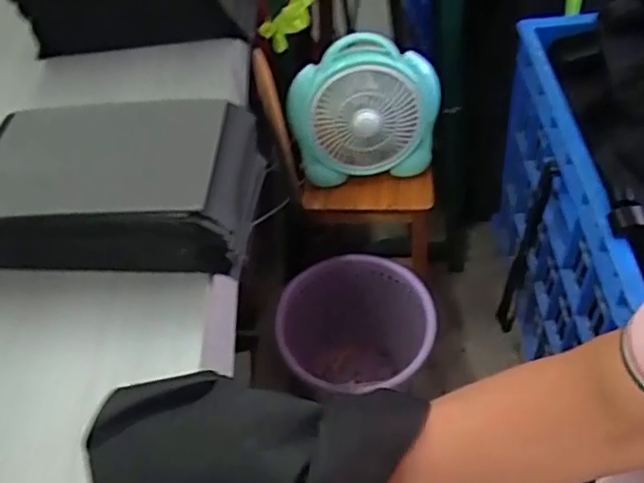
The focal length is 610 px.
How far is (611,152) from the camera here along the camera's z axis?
80.3 cm

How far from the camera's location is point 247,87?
3.026 ft

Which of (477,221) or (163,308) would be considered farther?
(477,221)

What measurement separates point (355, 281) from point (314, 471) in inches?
32.23

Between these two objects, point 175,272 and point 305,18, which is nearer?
point 175,272

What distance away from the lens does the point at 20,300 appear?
1.930ft

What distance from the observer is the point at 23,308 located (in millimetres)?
582

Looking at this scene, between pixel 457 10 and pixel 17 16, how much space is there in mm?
649

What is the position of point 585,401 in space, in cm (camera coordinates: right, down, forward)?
(15.9, 9.6, 37.0)

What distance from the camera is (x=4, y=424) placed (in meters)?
0.51

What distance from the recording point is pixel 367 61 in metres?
0.94

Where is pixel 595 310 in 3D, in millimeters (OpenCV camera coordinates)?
(379, 96, 851)

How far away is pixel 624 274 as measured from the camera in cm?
70.7

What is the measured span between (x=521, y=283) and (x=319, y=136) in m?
0.47

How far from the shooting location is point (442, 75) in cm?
107.6

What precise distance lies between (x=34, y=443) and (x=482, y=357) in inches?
37.13

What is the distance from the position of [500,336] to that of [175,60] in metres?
0.81

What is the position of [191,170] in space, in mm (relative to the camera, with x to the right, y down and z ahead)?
(-118, -64, 555)

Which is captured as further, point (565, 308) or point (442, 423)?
point (565, 308)

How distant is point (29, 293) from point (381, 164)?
0.62m

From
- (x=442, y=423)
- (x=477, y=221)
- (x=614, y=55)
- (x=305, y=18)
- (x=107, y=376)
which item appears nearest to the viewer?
(x=442, y=423)

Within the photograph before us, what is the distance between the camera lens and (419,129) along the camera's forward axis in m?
1.02

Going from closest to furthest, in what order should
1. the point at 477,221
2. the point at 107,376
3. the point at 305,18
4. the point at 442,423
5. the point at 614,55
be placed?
1. the point at 442,423
2. the point at 107,376
3. the point at 614,55
4. the point at 305,18
5. the point at 477,221
